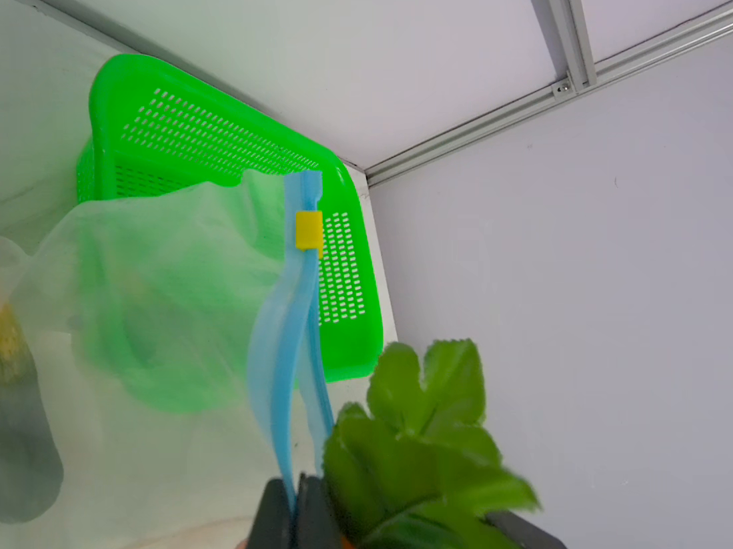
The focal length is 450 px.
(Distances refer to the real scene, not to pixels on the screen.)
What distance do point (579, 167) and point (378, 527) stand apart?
2.581 feet

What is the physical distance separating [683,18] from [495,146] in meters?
0.290

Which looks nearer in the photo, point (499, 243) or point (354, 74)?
point (354, 74)

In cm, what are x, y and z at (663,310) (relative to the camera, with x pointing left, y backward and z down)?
(-42.1, -73.4, 4.5)

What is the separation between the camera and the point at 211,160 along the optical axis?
469mm

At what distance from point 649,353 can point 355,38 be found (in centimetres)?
59.8

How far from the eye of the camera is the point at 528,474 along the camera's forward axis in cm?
80.7

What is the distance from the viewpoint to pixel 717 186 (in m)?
0.709

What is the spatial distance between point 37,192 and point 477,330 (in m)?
0.711

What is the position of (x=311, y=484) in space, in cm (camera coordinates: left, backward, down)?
(1.2, -9.1, 3.9)

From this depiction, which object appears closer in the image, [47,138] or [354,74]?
[47,138]

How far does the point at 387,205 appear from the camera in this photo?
941mm

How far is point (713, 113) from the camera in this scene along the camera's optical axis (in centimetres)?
71.3

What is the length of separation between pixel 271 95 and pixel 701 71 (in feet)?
2.039

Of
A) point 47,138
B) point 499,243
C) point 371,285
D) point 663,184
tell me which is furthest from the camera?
point 499,243

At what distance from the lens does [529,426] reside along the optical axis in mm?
809

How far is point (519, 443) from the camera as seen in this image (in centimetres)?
81.5

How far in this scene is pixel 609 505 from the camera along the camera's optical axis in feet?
2.482

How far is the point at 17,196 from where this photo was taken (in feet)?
1.020

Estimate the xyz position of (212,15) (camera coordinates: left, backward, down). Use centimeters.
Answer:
(16.6, -45.1, -26.1)

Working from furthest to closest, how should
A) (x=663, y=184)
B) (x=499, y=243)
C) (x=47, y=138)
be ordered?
(x=499, y=243)
(x=663, y=184)
(x=47, y=138)

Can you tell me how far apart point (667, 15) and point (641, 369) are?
0.469 meters

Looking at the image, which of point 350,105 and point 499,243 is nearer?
point 350,105
